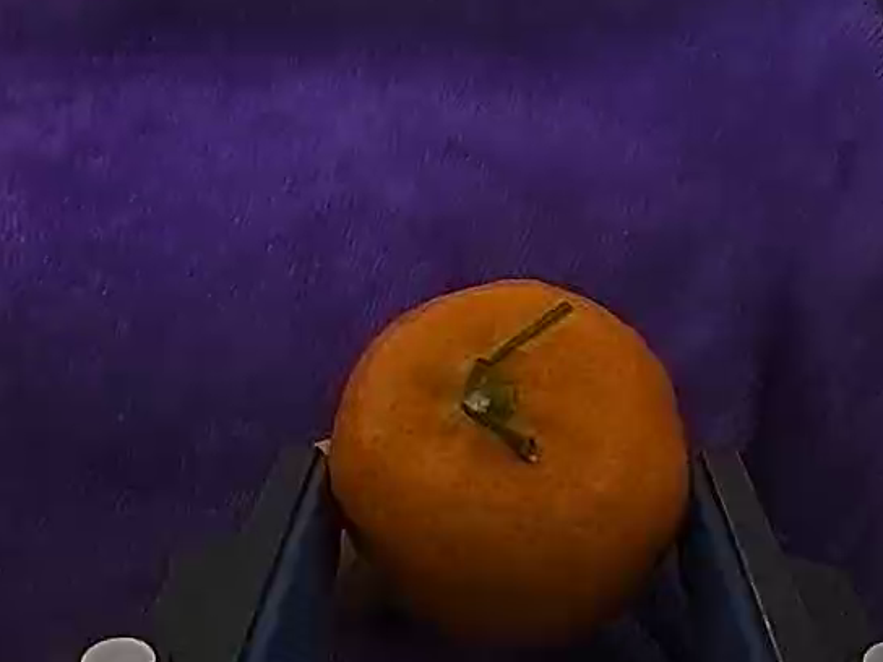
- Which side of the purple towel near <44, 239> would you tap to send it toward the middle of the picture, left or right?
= left
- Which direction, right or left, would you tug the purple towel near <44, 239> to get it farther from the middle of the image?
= left
